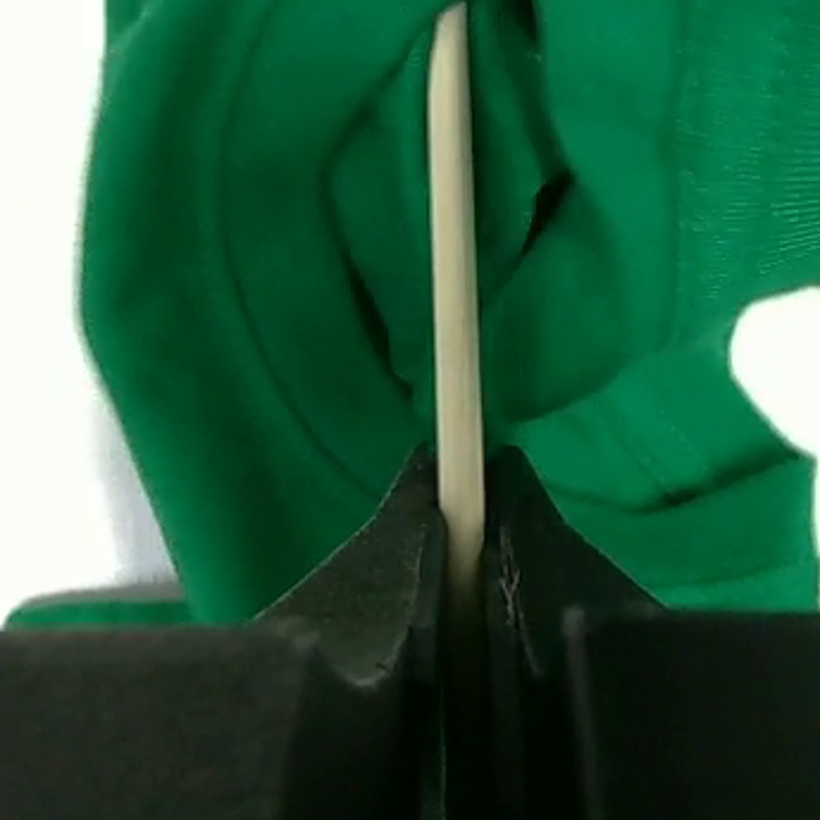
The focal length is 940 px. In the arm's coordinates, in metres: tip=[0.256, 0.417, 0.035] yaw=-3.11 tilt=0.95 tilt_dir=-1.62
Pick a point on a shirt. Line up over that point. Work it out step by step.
Shirt: pixel (275, 222)
Going straight down, the gripper lands at: (440, 460)
Gap right in the picture ≈ -0.030 m
Gap up in the picture ≈ 0.038 m
Picture right, in the arm's axes = (cos(yaw), sin(yaw)) = (cos(-3.11), sin(-3.11)) = (-1.000, -0.032)
Picture up, in the arm's axes = (-sin(yaw), cos(yaw)) = (0.032, -1.000)
Move = gap right × picture right + gap up × picture up = -0.030 × (-1.000, -0.032) + 0.038 × (0.032, -1.000) = (0.031, -0.037) m
New position = tip + move = (0.256, 0.417) + (0.031, -0.037) = (0.287, 0.380) m
Distance to move = √(0.031² + (-0.037)²) = 0.048 m
Lined up to begin with (within 0.02 m)? 0.048 ≥ 0.02, so no
